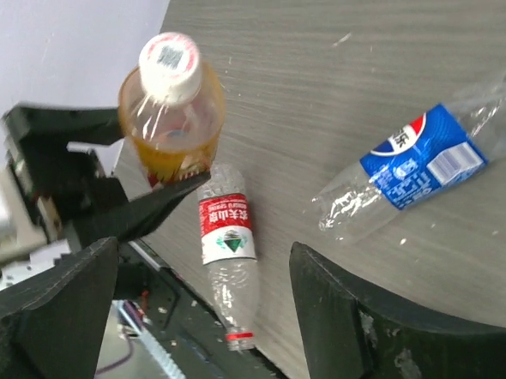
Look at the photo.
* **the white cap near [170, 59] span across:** 0.03 metres
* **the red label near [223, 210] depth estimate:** 0.45 metres
